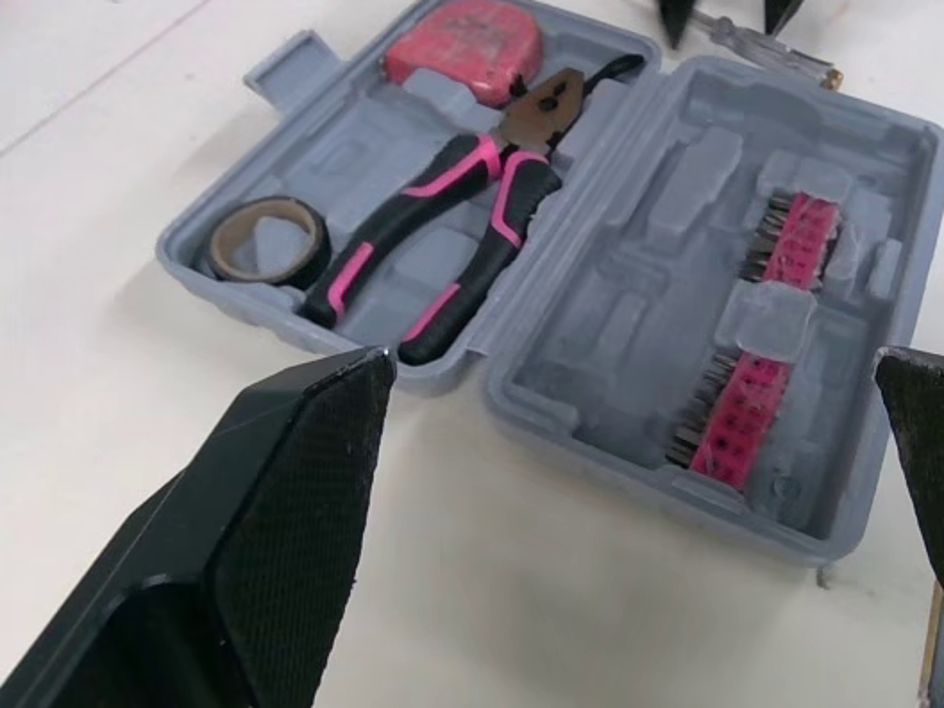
<question>Looking at the picture, what's the actual width of the tape roll?</question>
<answer>4.2 cm</answer>
<question>From this vantage point, how far off is the tape roll?</question>
<answer>25.7 cm</answer>
